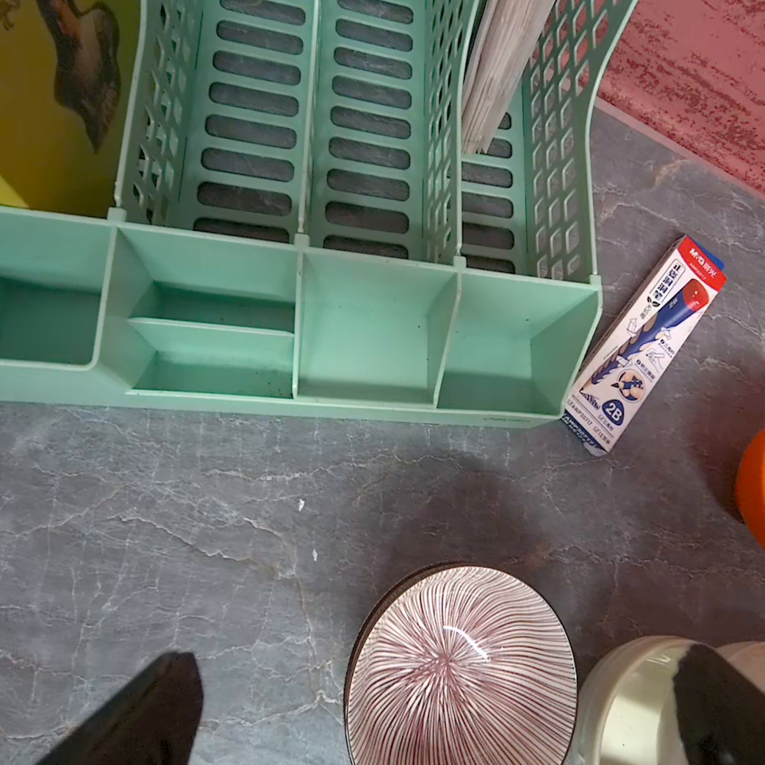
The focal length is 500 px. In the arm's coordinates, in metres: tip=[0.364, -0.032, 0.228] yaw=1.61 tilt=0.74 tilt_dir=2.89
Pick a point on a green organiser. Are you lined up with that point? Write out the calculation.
Green organiser: at (315, 264)
Where the gripper would land, going straight down: (343, 568)
Gap right in the picture ≈ -0.026 m
Gap up in the picture ≈ 0.143 m
Picture right, in the arm's axes = (cos(yaw), sin(yaw)) = (cos(1.61), sin(1.61)) = (-0.039, 0.999)
Picture up, in the arm's axes = (-sin(yaw), cos(yaw)) = (-0.999, -0.039)
Move = gap right · picture right + gap up · picture up = -0.026 · (-0.039, 0.999) + 0.143 · (-0.999, -0.039) = (-0.142, -0.032) m
Goal = tip + move = (0.364, -0.032) + (-0.142, -0.032) = (0.222, -0.064) m
Length of the move = √((-0.142)² + (-0.032)²) = 0.146 m
Lined up (within 0.02 m)? 0.146 ≥ 0.02, so no
